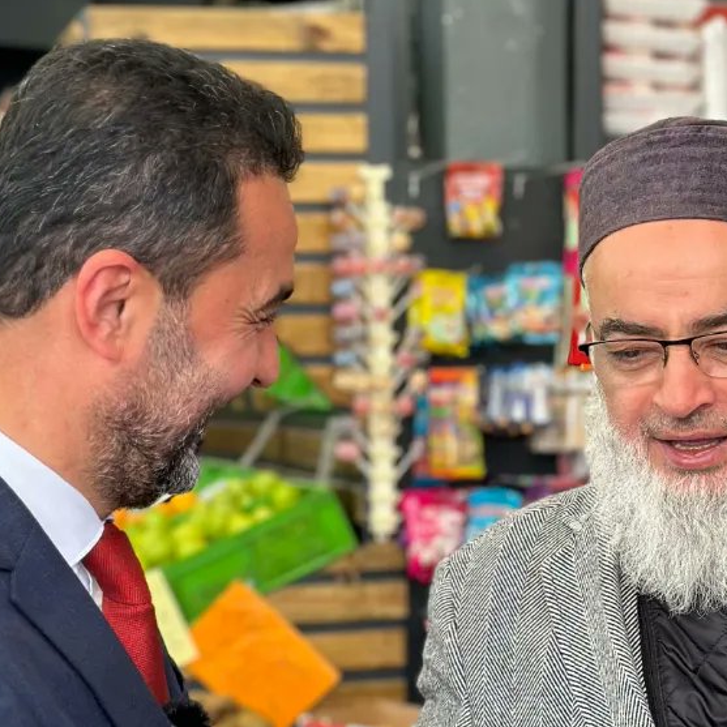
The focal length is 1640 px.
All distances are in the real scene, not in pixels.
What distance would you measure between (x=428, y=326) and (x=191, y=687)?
1.44 meters

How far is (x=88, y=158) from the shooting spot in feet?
4.85

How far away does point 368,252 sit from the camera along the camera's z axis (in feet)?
17.2

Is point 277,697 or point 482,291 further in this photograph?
point 482,291

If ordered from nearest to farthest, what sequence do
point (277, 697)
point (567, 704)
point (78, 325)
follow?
point (78, 325) → point (567, 704) → point (277, 697)

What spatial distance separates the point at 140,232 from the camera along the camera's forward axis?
1.48 metres

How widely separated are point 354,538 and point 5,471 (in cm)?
329

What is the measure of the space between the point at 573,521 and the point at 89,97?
954mm

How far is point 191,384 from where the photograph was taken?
1.53 metres

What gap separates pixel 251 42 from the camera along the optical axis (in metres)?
5.73

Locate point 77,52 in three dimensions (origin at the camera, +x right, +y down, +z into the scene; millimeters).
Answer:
(-265, -287, 1550)

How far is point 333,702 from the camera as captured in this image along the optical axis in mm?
4495

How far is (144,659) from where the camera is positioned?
167 centimetres

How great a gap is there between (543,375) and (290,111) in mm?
3387

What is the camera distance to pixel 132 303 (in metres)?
1.49

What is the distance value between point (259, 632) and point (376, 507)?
42.2 inches

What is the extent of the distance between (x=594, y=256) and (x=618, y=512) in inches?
13.3

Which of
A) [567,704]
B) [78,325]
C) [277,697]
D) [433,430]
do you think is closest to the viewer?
[78,325]

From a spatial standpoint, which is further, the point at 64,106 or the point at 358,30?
the point at 358,30

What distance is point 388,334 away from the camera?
5129 mm

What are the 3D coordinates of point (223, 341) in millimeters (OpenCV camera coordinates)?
(-132, -21, 1559)

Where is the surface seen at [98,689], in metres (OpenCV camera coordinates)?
(-0.23, 0.28, 1.39)

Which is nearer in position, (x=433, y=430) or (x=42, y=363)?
(x=42, y=363)
